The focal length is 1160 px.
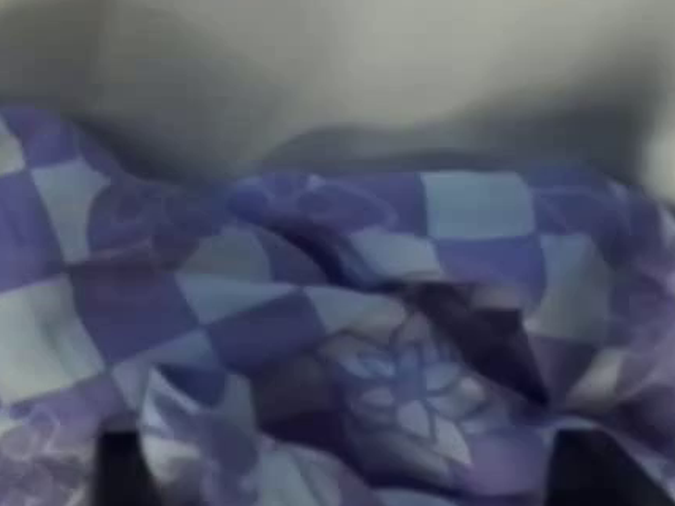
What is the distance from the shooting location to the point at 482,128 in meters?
0.18

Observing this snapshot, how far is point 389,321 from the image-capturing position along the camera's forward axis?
0.546ft

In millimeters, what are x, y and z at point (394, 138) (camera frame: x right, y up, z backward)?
(8, 17, -179)

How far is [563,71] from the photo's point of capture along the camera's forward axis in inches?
6.98

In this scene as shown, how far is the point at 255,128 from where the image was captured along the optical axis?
0.571 ft

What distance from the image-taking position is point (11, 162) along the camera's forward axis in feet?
0.51

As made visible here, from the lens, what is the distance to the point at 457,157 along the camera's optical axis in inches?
7.17

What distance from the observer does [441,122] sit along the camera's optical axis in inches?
7.03

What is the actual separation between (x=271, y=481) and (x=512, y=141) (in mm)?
65

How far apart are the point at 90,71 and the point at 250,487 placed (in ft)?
0.20

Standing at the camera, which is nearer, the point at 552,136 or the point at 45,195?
the point at 45,195

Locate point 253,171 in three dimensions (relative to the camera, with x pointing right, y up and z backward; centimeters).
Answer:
(-1.3, 1.2, -17.8)

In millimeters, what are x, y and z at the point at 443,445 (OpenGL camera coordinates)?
(15, -27, -167)

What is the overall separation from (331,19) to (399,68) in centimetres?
1.3

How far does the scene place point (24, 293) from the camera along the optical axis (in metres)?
0.16

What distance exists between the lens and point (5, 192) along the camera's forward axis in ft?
0.51

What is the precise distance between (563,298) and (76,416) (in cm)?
7.2

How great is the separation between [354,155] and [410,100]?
0.01 meters

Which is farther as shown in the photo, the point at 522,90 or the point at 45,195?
the point at 522,90

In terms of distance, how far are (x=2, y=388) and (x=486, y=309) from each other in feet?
0.23
